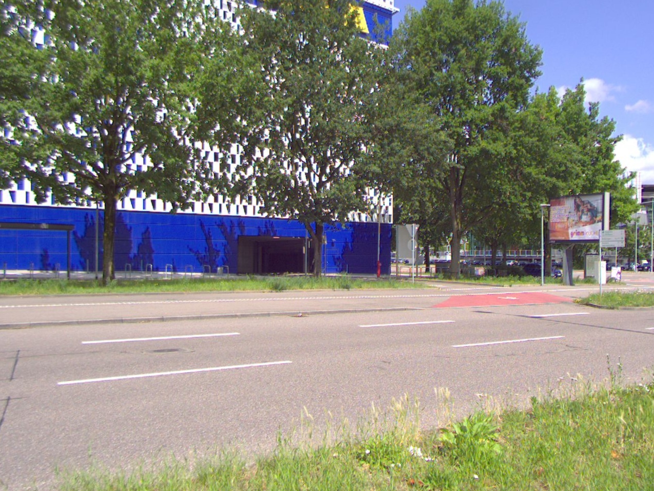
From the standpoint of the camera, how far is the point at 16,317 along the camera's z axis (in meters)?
11.8

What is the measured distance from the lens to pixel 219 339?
29.7 feet

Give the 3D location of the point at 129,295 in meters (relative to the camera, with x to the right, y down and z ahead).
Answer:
(-6.72, 1.63, 17.17)

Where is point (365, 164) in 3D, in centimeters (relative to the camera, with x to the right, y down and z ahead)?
(189, -373, 2440)

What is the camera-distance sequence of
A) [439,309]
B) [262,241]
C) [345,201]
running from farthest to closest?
1. [262,241]
2. [345,201]
3. [439,309]

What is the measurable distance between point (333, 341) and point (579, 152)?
36368 mm

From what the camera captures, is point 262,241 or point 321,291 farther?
point 262,241

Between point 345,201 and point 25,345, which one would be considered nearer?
point 25,345

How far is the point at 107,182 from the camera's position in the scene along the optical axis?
23.4 metres

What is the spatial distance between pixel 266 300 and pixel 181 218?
22.8 metres

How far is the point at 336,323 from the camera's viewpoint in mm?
11814

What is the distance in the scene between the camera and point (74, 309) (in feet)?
43.7

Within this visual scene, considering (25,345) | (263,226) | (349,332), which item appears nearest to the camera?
(25,345)

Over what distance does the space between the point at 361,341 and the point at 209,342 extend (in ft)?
8.77

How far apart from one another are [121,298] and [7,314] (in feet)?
14.1

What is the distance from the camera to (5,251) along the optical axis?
103ft

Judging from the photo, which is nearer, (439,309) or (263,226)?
(439,309)

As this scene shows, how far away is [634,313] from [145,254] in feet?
101

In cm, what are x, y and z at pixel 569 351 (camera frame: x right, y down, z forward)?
(381, 160, 790)

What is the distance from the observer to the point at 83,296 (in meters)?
16.4

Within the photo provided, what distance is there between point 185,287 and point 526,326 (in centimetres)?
1298

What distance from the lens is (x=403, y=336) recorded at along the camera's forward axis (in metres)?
9.71

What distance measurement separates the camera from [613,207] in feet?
127
